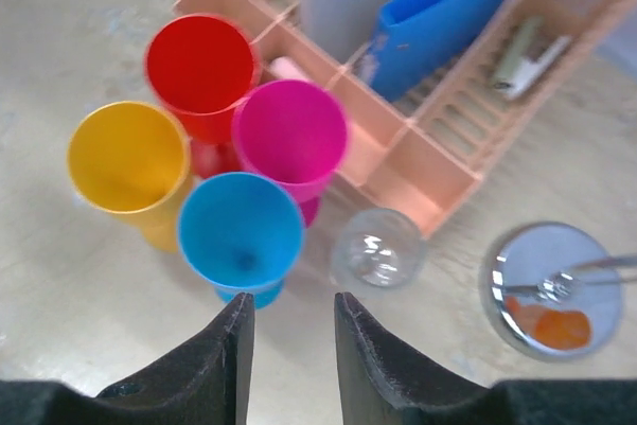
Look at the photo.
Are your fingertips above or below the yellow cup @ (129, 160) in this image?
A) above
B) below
B

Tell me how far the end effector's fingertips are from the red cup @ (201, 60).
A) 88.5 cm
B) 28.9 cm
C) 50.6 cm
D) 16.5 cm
B

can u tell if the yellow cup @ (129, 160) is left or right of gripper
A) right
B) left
B

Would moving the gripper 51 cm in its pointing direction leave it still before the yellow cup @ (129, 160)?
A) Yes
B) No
B

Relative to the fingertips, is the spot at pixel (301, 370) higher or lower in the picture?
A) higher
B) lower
B

